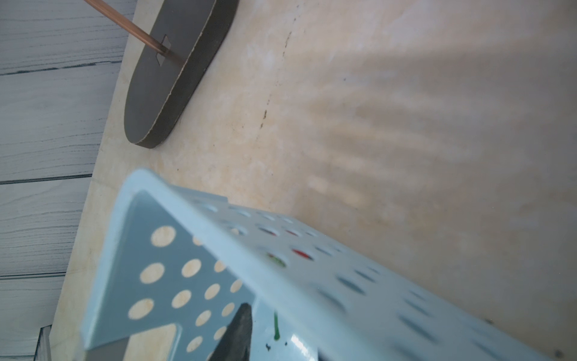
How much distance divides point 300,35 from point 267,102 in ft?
0.152

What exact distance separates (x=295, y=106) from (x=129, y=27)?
19.4 centimetres

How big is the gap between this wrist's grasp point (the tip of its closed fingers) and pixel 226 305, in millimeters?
37

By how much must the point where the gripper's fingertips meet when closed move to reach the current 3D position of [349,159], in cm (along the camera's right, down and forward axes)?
(3.4, -6.5, 1.3)

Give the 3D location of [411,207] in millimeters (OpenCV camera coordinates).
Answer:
(56, 8, 90)

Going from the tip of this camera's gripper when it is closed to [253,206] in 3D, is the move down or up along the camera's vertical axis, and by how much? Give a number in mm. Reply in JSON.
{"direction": "up", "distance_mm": 38}

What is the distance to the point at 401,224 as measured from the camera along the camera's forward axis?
0.091 metres

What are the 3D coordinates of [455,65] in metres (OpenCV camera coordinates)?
(0.073, -0.049, 0.087)

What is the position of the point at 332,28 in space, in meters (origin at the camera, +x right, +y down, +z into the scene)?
(0.029, -0.091, 0.124)

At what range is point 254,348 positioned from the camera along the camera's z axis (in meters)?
0.119

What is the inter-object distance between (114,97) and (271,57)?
0.371 meters

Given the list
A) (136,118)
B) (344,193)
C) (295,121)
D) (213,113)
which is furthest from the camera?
(136,118)

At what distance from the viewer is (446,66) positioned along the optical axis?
0.290ft

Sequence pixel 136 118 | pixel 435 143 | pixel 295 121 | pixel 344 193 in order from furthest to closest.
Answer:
pixel 136 118
pixel 295 121
pixel 344 193
pixel 435 143

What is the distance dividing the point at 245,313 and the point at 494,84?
0.423 ft

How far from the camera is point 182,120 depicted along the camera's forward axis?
0.702 feet

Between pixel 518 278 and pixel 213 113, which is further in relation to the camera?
pixel 213 113

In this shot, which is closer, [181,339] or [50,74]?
[181,339]

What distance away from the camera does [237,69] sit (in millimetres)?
171

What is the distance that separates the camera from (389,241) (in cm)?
9.3

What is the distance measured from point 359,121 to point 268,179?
66 millimetres

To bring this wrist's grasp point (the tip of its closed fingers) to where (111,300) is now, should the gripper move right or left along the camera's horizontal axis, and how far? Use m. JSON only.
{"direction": "left", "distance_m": 0.058}

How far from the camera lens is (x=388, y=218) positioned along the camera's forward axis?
0.310 feet

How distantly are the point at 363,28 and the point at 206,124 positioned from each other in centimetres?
14.3

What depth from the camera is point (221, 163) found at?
0.560ft

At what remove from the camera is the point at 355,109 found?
0.360 feet

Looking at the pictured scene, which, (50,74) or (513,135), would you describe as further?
(50,74)
